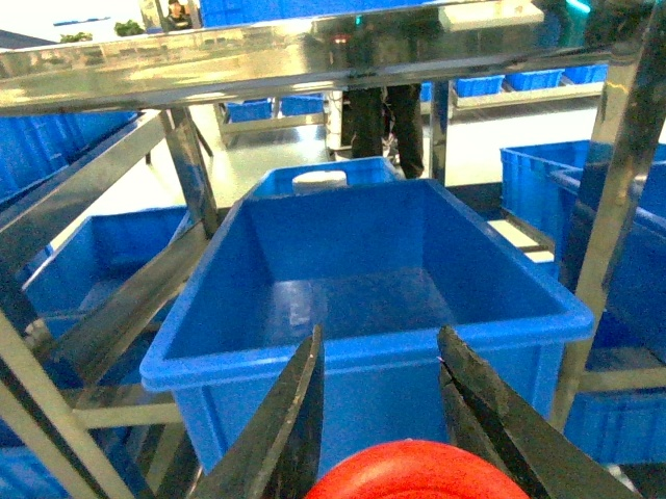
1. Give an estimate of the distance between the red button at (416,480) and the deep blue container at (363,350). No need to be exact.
240 millimeters
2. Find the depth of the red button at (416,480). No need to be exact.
64 millimeters
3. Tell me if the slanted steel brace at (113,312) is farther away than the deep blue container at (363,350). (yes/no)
Yes
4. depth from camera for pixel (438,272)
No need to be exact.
696 millimeters
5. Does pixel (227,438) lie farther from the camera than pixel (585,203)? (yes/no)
No
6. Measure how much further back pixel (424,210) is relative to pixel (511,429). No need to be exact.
683 millimeters
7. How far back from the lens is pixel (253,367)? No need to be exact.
303 millimeters
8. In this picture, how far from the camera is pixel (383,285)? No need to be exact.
753 millimeters
